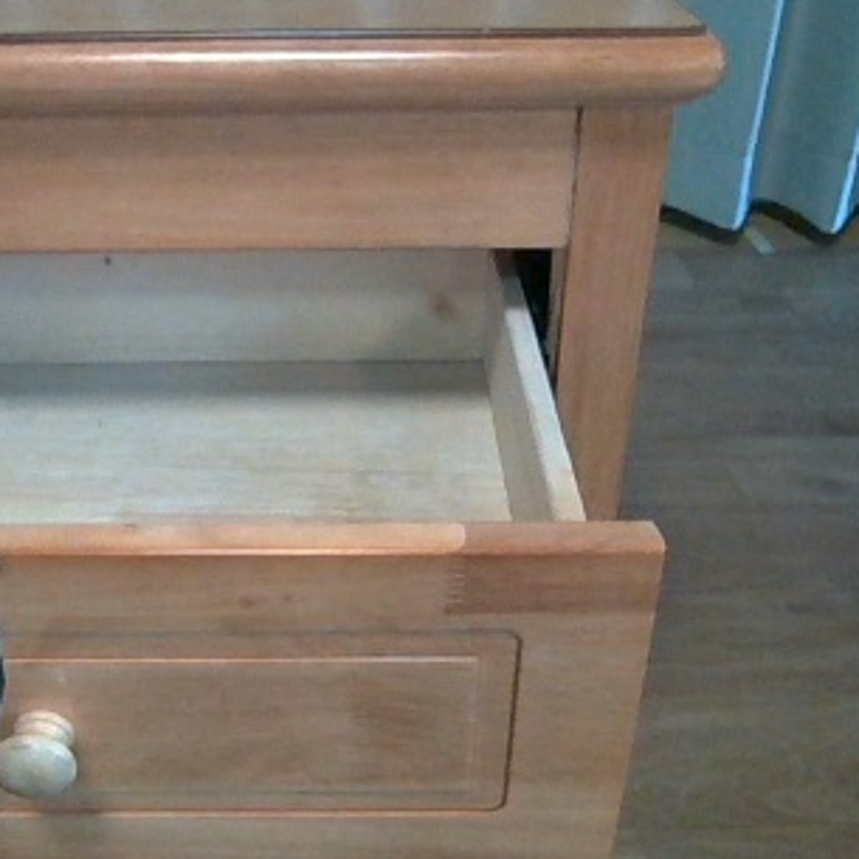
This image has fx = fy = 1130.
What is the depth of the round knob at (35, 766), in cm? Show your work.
Physical size ≈ 2.5 cm
Endpoints: (35, 711), (35, 798)
Size in the image = 798 - 711 = 87 px
Distance from the camera = focal length * physical size / size in the image = 1130 * 2.5 / 87 = 32.5 cm
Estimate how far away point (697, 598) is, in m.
0.859
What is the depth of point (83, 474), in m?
0.519
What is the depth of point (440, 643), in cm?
32.6
